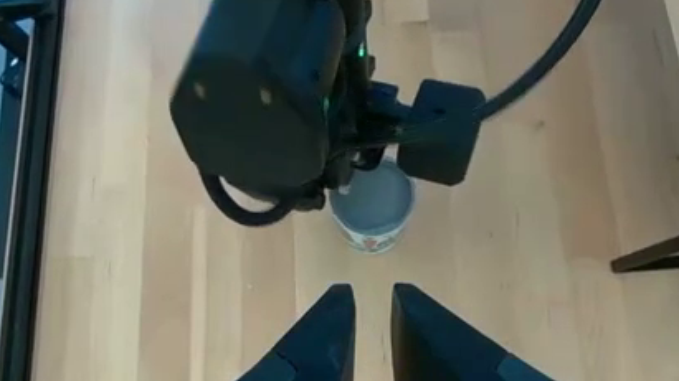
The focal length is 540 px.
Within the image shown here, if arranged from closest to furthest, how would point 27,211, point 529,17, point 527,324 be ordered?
point 527,324
point 27,211
point 529,17

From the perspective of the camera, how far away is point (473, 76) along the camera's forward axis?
0.52 meters

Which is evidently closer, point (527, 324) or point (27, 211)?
point (527, 324)

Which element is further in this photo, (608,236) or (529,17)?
(529,17)

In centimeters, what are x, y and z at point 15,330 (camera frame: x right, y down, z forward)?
(-28.8, 12.5, 45.6)

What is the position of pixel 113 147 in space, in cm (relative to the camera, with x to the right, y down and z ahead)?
(-22.4, -4.2, 52.0)

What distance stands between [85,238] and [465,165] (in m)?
0.37

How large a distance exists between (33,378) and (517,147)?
48.4 centimetres

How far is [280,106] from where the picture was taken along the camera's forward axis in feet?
0.62

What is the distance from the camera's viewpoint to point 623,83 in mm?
511

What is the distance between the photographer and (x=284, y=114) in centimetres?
19.4

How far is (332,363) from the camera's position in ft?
0.23

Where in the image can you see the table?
[362, 299]

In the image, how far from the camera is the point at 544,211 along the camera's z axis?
1.575 ft

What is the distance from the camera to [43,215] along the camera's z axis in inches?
19.76

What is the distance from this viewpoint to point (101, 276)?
0.48m

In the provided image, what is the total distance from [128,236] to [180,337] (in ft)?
0.36

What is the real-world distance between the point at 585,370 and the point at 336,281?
21.9cm
